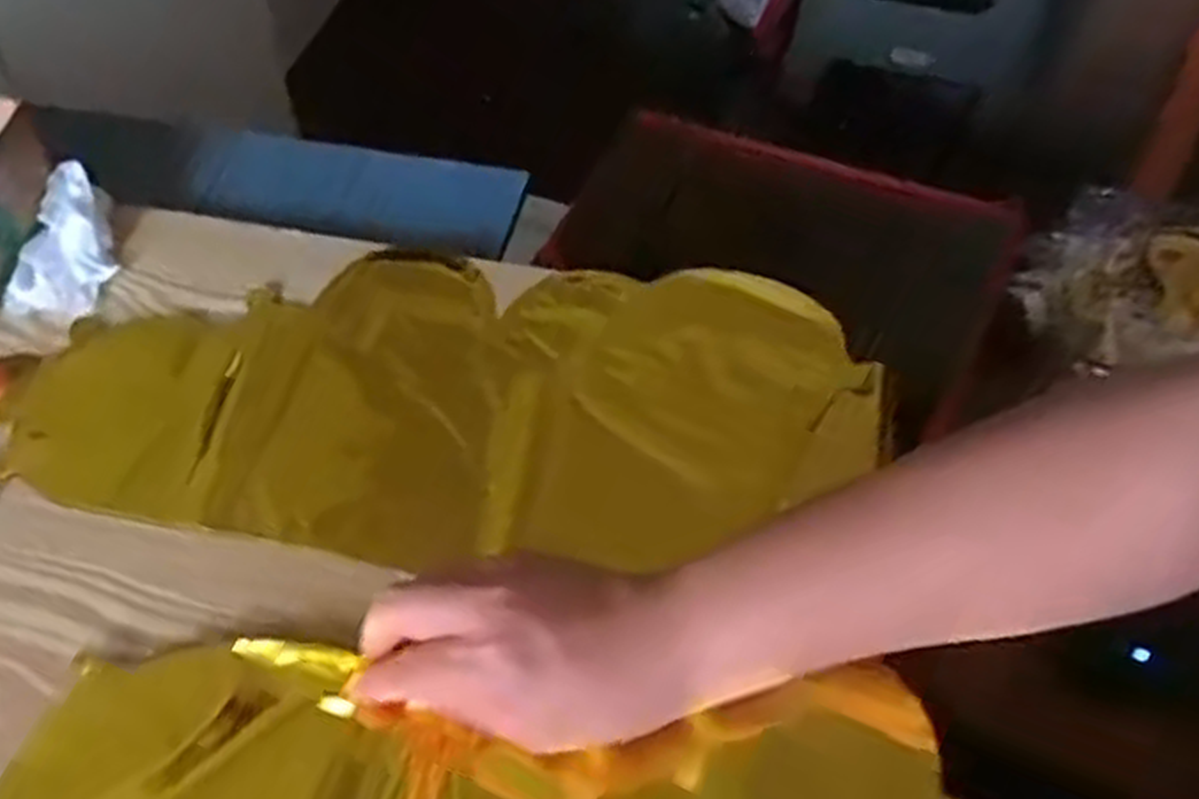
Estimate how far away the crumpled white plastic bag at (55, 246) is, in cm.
59.5
